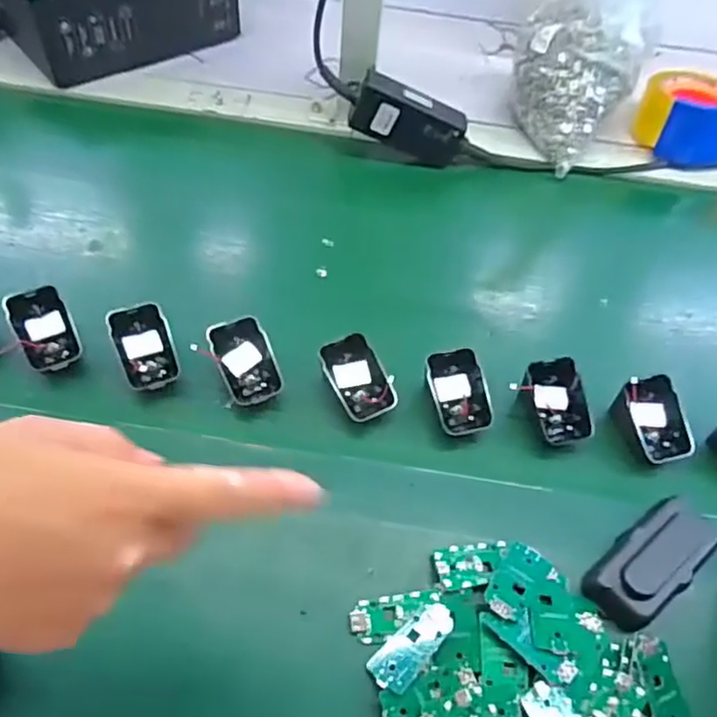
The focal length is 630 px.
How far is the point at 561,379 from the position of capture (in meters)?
0.520

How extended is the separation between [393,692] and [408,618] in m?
0.051

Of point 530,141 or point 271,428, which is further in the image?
point 530,141

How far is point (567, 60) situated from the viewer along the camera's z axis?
70.5 centimetres

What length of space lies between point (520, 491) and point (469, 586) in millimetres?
101

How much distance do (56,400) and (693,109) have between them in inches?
27.52

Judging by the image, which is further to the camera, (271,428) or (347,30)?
(347,30)

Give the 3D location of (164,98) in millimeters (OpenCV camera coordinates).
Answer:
(-220, -283, 746)

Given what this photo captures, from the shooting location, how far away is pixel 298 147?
2.757ft

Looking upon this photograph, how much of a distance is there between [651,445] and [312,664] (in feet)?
1.026

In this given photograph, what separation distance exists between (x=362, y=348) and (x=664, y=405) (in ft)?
0.822

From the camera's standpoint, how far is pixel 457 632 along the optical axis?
15.92 inches

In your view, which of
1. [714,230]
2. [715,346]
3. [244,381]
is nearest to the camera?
[244,381]

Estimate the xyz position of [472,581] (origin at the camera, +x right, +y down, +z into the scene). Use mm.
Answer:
(79, 158, 421)

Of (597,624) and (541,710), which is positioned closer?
(541,710)

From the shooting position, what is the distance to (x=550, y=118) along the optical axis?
71.4cm

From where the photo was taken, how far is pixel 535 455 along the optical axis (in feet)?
1.694

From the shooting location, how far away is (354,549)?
1.431 ft

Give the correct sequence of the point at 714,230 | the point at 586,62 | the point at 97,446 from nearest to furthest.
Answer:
1. the point at 97,446
2. the point at 586,62
3. the point at 714,230

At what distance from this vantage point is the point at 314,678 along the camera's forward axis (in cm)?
39.3

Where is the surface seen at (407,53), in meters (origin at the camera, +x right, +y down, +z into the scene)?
(0.057, -0.361, 0.832)

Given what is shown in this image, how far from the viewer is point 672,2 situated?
944 millimetres

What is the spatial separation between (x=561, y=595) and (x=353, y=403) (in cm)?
21.1
